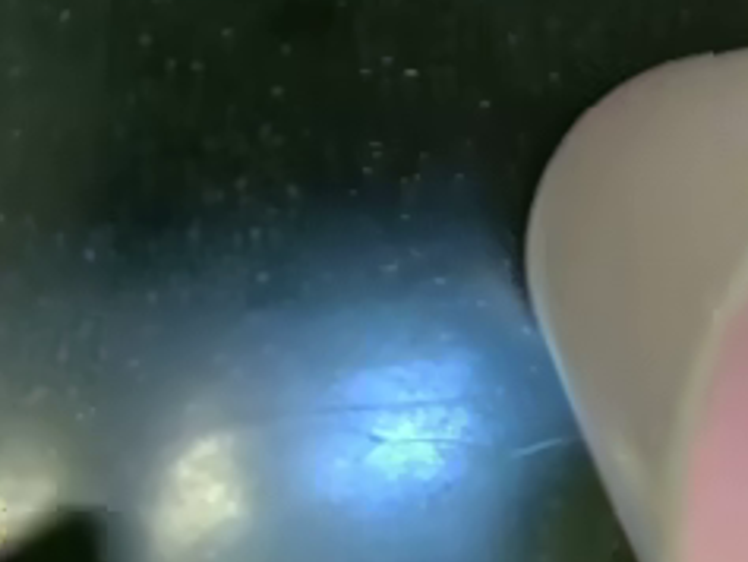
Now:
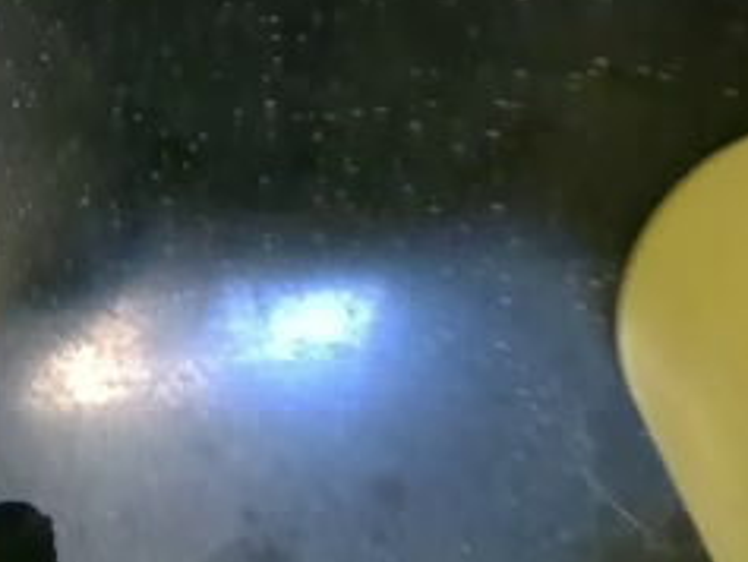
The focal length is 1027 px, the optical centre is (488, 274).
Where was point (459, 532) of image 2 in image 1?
out of view
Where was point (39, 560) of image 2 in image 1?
on the gripper
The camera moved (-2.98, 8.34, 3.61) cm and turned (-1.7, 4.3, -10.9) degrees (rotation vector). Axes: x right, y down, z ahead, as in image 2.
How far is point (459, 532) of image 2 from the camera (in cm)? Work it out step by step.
Same point in image 1: out of view, so can't triangulate
Estimated depth ≈ 16.0 cm
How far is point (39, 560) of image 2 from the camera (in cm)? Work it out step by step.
Same point in image 1: it moves with the camera, so can't triangulate
Estimated depth ≈ 9.7 cm
